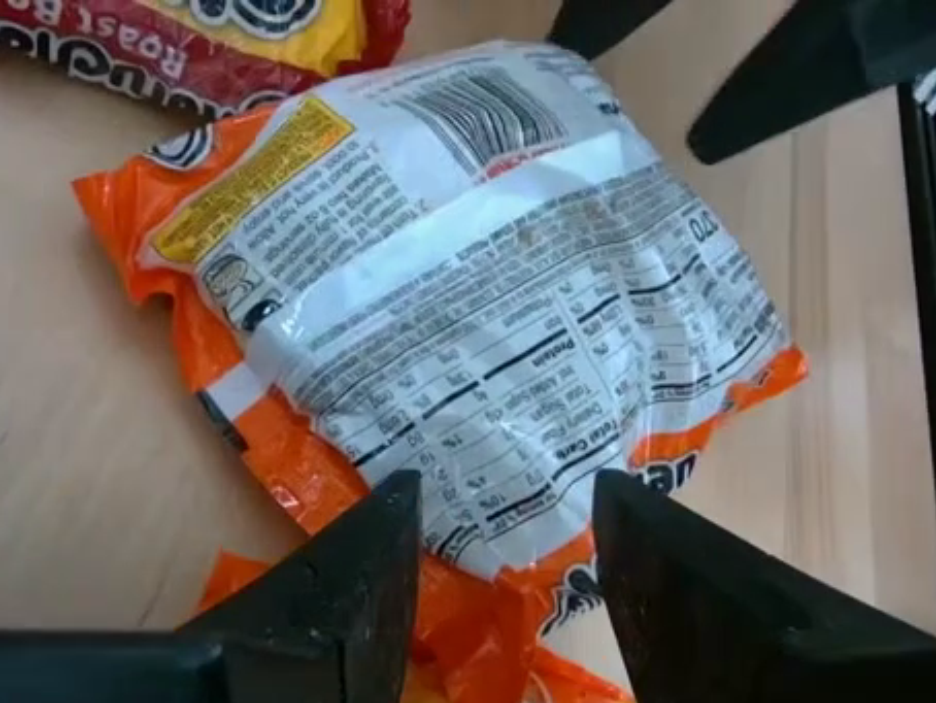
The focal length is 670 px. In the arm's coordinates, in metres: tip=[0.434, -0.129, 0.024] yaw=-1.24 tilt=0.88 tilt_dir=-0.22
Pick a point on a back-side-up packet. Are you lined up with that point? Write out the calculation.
Back-side-up packet: pixel (479, 353)
Spot straight below the gripper: (504, 495)
Error right in the picture ≈ -0.006 m
Error up in the picture ≈ 0.023 m
Picture right, in the arm's axes = (cos(yaw), sin(yaw)) = (cos(-1.24), sin(-1.24)) = (0.325, -0.946)
Picture up, in the arm's axes = (-sin(yaw), cos(yaw)) = (0.946, 0.325)
Move = error right × picture right + error up × picture up = -0.006 × (0.325, -0.946) + 0.023 × (0.946, 0.325) = (0.020, 0.013) m
Goal = tip + move = (0.434, -0.129) + (0.020, 0.013) = (0.454, -0.116) m
Distance to move = √(0.020² + 0.013²) = 0.024 m
Lined up (within 0.02 m)? 0.024 ≥ 0.02, so no
